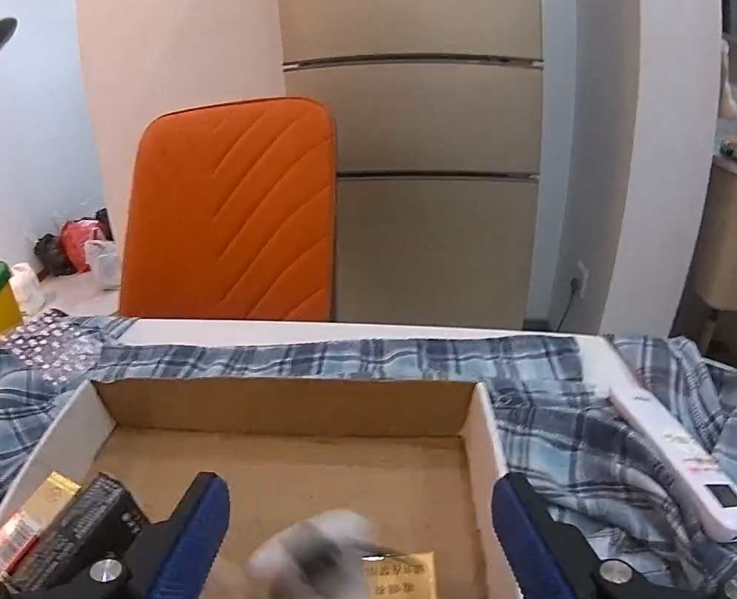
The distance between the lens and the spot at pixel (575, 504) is 19.5 cm.
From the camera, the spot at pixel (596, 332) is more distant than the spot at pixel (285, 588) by 98.0 cm.
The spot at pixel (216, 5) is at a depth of 117.5 cm.
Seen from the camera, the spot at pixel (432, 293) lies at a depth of 102.9 cm.
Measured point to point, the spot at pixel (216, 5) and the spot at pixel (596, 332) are 149.8 cm apart.
